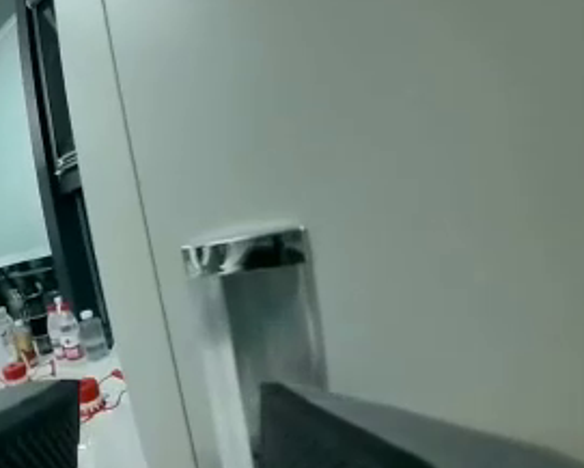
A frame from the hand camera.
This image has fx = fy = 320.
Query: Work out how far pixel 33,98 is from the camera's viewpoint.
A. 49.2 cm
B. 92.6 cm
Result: B
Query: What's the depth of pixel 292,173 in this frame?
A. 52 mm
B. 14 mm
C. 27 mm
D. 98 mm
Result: D
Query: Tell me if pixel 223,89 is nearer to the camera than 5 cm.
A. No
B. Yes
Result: A
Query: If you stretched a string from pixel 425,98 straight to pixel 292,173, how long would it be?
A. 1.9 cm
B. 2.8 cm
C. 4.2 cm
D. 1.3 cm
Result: C
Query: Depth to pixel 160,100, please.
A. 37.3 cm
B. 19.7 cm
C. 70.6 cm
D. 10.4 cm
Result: D
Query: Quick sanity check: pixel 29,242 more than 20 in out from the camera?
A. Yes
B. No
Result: A
